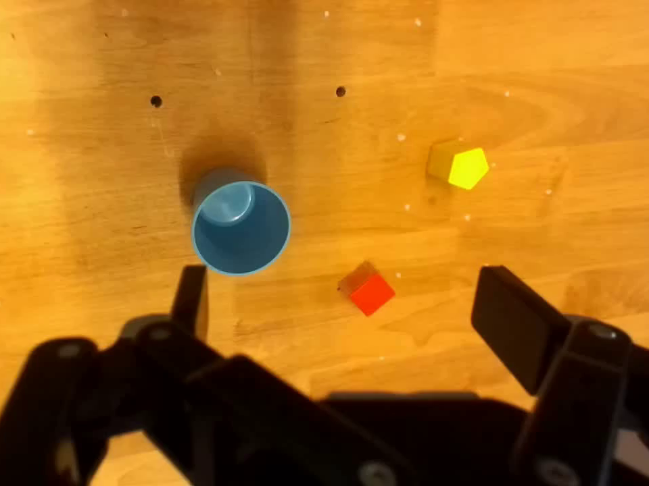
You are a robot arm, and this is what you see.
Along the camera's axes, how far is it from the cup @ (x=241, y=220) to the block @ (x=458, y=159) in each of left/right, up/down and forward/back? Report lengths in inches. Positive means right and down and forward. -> [8.1, -2.2, -0.4]
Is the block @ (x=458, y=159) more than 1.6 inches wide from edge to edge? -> Yes.
